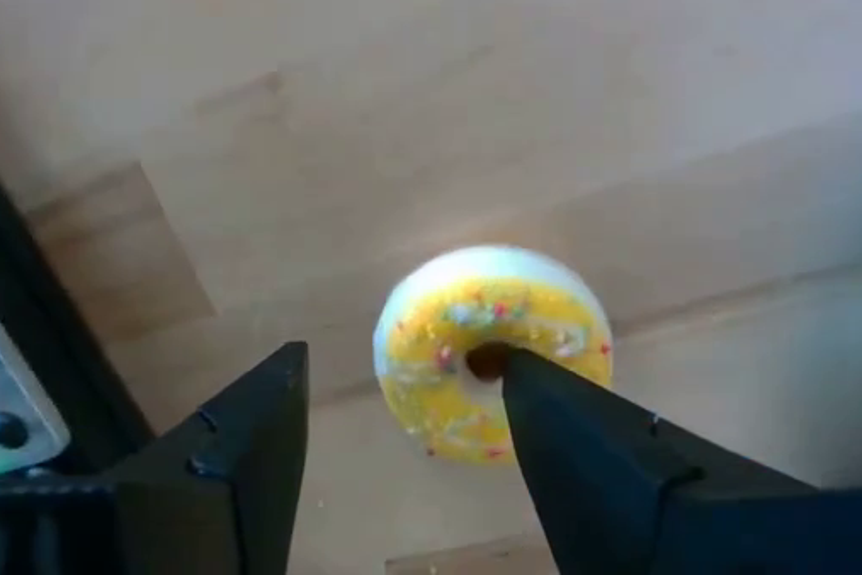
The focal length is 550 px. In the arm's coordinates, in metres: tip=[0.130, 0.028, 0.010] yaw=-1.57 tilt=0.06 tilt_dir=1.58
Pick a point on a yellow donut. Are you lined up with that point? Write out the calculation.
Yellow donut: pixel (490, 371)
Spot straight below the gripper: (414, 369)
Gap right in the picture ≈ 0.015 m
Gap up in the picture ≈ 0.000 m
Picture right, in the arm's axes = (cos(yaw), sin(yaw)) = (cos(-1.57), sin(-1.57)) = (0.001, -1.000)
Picture up, in the arm's axes = (-sin(yaw), cos(yaw)) = (1.000, 0.001)
Move = gap right · picture right + gap up · picture up = 0.015 · (0.001, -1.000) + 0.000 · (1.000, 0.001) = (0.000, -0.015) m
New position = tip + move = (0.130, 0.028) + (0.000, -0.015) = (0.130, 0.013) m
Distance to move = √(0.000² + (-0.015)²) = 0.015 m
Lined up (within 0.02 m)? 0.015 < 0.02, so yes
